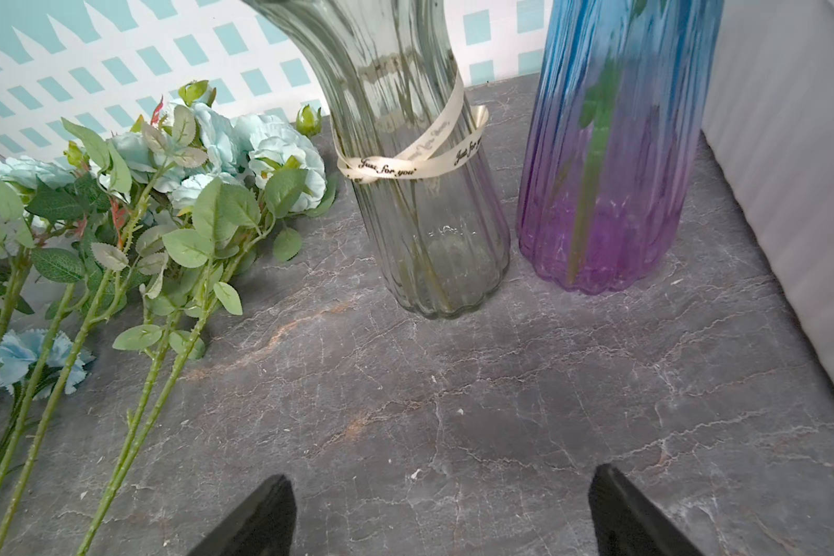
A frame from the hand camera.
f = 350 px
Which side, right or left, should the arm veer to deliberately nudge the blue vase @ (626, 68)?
right
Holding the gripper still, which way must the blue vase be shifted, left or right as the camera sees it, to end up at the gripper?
left
